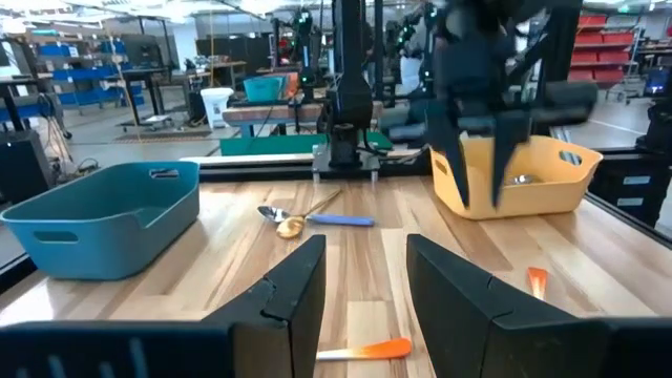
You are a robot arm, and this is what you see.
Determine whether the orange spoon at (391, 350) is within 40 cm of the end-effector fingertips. yes
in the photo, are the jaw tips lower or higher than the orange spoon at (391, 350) higher
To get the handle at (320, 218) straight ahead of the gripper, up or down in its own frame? down
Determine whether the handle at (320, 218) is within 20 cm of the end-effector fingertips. no
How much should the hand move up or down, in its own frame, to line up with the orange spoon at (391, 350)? 15.3 cm down
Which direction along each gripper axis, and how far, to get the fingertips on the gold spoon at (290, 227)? 7.6 cm left / 14.7 cm down / 32.0 cm forward
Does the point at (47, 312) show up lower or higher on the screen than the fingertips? lower
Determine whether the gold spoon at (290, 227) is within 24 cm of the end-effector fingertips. no
